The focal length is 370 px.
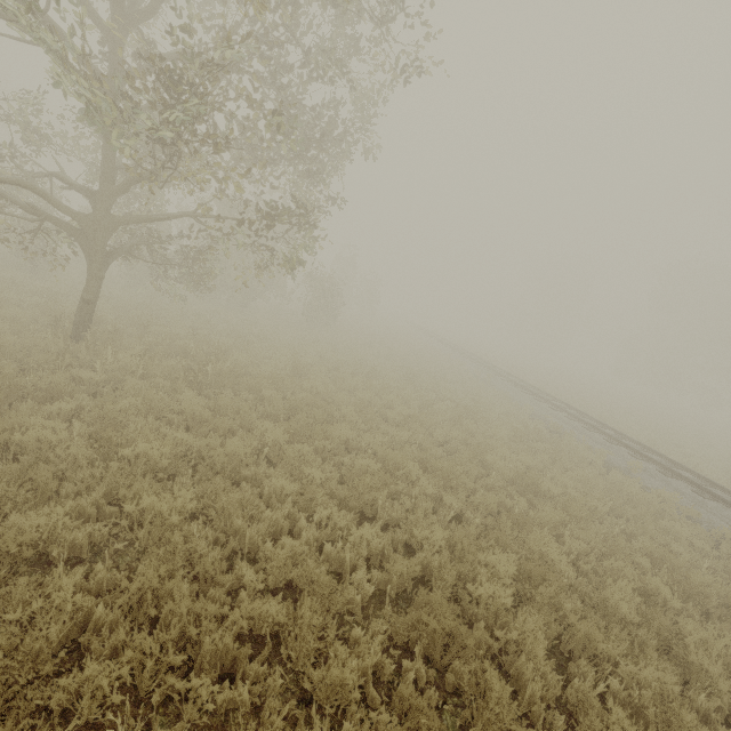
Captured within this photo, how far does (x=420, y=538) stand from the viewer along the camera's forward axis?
5.80m

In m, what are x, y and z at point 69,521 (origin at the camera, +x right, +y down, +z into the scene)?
(-3.47, 1.83, 4.29)

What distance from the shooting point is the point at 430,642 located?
4.23 meters

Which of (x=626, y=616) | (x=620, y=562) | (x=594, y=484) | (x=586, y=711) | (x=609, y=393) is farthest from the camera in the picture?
(x=609, y=393)

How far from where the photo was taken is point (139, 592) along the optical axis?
12.0 ft

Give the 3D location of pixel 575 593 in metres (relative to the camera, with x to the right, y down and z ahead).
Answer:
(3.46, 3.76, 6.04)

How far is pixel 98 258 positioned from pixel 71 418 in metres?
4.72

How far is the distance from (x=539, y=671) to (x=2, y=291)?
16.1 m

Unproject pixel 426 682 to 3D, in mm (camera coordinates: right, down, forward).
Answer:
(674, 3496, 4031)

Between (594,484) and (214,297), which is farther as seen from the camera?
(214,297)

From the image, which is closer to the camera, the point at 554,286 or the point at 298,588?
the point at 298,588

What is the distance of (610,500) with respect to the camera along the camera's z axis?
9.75 m

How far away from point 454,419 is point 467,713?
348 inches

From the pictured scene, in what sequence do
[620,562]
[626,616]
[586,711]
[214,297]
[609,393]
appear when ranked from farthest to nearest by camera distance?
[609,393] > [214,297] > [620,562] > [626,616] > [586,711]

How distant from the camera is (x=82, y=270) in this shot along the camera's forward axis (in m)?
18.4

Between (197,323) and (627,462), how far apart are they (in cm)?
1634

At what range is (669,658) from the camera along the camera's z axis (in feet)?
17.0

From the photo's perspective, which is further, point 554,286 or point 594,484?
point 554,286

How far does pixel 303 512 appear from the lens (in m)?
6.10

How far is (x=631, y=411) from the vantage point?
2723cm

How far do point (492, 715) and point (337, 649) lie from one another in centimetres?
157
